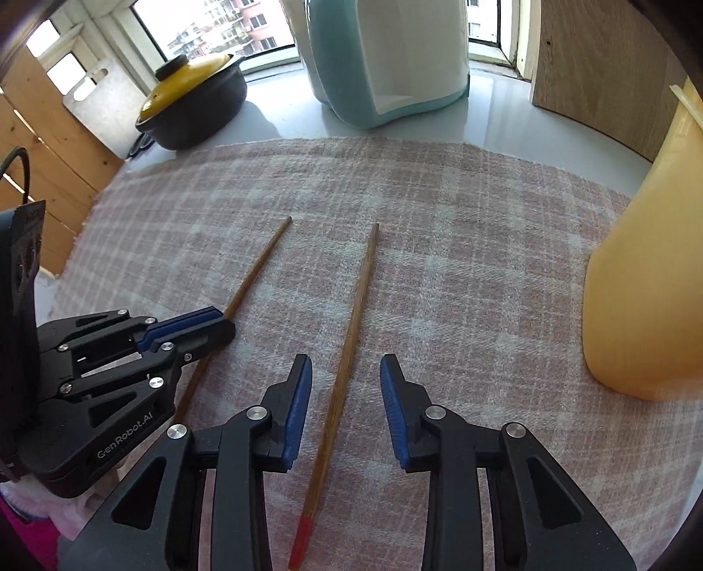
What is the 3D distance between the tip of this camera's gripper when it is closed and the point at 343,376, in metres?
0.010

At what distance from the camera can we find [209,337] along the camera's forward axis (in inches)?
5.43

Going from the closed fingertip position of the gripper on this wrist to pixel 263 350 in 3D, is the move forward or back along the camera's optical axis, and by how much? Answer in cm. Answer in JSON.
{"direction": "forward", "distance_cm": 2.1}

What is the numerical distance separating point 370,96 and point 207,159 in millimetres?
196

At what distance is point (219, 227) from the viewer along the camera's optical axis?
0.196 m

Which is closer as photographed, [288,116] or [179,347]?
[179,347]

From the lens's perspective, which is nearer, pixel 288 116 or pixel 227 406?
pixel 227 406

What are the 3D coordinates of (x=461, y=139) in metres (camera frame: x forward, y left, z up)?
(0.182, -0.094, 0.125)

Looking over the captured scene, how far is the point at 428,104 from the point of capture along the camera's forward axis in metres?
0.187

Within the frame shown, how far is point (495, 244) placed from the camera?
0.143 metres

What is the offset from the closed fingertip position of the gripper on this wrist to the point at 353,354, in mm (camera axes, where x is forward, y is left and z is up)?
(10, -3, 4)

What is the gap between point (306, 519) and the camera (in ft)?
0.354

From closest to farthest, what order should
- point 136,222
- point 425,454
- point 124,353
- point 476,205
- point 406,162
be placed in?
point 425,454, point 124,353, point 476,205, point 406,162, point 136,222

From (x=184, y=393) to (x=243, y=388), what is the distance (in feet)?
0.170

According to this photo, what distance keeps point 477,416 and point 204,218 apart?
0.805 ft

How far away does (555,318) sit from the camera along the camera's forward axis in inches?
4.70

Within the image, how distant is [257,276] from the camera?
17.0 cm

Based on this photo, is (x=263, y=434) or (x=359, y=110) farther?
(x=359, y=110)

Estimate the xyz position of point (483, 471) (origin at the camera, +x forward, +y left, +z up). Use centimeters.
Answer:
(10.2, -7.0, -9.1)

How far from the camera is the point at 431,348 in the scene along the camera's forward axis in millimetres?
131

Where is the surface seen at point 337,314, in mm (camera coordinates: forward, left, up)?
(149, 5, -12)

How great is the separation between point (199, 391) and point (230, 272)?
0.085 m

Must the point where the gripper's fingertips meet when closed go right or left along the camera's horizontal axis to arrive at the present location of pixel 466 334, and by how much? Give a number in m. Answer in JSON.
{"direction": "right", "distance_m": 0.061}

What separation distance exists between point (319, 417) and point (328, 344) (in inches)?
1.58

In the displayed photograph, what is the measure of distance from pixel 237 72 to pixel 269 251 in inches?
10.36

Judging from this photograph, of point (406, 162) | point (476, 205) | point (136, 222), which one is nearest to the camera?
point (476, 205)

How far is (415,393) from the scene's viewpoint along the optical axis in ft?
0.290
